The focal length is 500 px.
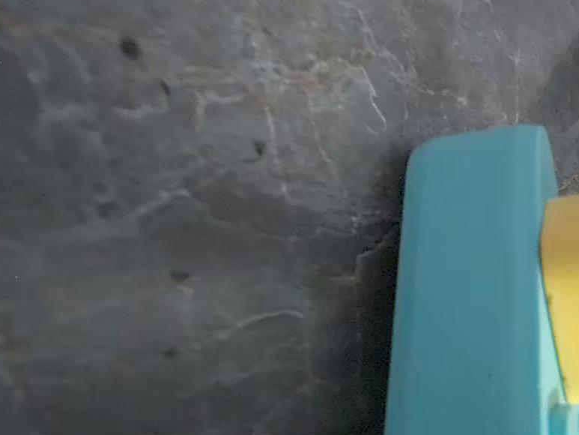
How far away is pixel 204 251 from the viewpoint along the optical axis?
88 millimetres

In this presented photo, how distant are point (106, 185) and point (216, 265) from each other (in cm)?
1.9

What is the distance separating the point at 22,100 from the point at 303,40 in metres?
0.046

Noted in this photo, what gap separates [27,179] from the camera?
7.4 cm

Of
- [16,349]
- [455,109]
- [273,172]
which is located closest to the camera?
[16,349]

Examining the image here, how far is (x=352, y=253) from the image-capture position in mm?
109

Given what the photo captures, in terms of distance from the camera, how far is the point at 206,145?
0.089 m

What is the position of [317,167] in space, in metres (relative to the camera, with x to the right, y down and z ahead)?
(0.006, -0.009, 0.103)

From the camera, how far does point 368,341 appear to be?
111mm

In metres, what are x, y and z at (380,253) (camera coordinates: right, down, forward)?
(0.021, 0.008, 0.114)

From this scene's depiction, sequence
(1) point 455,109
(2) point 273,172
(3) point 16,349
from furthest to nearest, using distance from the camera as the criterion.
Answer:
(1) point 455,109 → (2) point 273,172 → (3) point 16,349

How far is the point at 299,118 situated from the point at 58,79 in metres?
0.038

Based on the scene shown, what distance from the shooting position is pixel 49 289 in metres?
0.075

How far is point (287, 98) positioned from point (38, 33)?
1.45 inches

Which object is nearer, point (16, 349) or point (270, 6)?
point (16, 349)

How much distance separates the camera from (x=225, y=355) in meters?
0.090

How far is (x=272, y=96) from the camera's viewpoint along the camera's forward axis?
97 millimetres

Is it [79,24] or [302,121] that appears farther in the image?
[302,121]

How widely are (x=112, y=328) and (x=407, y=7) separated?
0.089m

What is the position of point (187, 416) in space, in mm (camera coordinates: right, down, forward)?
(-15, 29, 85)

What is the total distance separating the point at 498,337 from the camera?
0.072 metres

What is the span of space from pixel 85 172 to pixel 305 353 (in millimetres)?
46

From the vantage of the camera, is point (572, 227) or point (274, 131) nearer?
point (572, 227)
